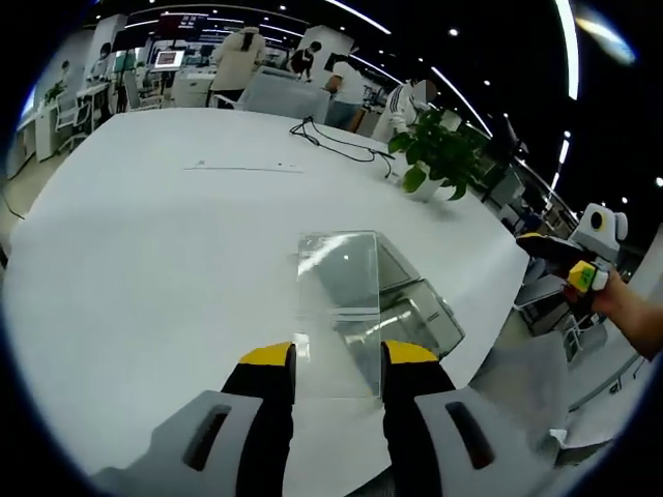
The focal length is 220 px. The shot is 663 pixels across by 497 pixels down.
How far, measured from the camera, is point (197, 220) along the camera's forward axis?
10.98 inches

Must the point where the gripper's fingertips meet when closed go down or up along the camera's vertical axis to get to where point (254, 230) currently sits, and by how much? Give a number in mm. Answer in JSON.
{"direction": "up", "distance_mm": 84}

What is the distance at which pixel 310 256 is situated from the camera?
0.503 ft

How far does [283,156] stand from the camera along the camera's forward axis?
545 mm

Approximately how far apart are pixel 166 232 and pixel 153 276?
0.077 meters

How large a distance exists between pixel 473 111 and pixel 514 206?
261.0 centimetres

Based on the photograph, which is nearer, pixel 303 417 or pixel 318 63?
pixel 303 417

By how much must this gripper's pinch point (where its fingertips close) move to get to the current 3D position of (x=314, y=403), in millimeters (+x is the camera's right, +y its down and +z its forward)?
(-26, 98, 62)

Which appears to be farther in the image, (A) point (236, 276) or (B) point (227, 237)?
(B) point (227, 237)

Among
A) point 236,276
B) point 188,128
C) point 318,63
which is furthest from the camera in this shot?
point 318,63

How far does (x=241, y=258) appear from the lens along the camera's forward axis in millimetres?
270

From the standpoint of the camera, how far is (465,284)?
457 millimetres

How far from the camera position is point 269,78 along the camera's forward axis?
2.584ft

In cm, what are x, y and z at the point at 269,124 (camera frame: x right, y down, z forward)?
(-26.2, -48.1, 73.1)

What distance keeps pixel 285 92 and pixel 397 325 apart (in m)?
1.113

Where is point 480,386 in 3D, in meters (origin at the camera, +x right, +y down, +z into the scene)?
(0.232, 0.226, 0.241)

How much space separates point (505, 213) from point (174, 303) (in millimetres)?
6180

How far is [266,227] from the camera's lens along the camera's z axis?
33.0 centimetres

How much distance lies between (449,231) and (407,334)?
47.9 centimetres

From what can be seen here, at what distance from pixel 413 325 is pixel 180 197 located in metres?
0.432

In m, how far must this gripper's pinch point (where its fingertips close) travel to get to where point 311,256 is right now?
0.068

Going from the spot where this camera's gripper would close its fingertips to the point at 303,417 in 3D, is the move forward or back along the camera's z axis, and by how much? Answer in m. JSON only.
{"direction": "forward", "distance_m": 0.046}

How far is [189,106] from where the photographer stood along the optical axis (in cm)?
153.2

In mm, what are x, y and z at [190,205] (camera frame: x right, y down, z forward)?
(-237, -68, 291)

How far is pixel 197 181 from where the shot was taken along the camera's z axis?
1.110 feet

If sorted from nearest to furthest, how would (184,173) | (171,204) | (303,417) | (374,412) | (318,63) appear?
(303,417) < (374,412) < (171,204) < (184,173) < (318,63)

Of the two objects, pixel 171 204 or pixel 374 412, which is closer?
pixel 374 412
